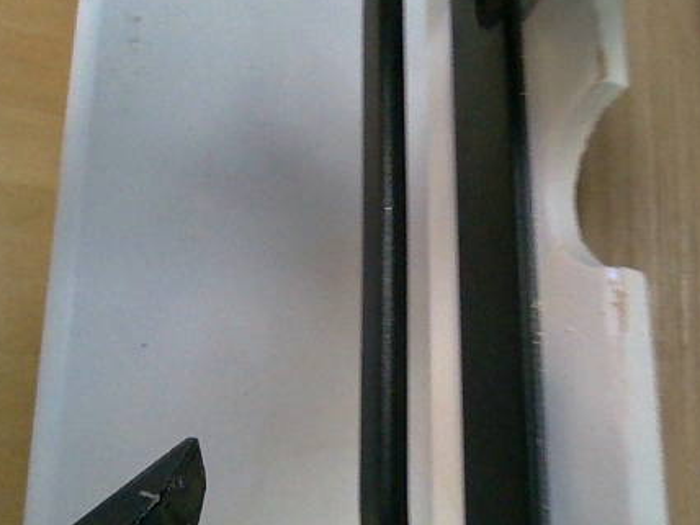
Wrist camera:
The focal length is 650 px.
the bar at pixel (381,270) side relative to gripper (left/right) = Left.
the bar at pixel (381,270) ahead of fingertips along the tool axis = 0.051 m.
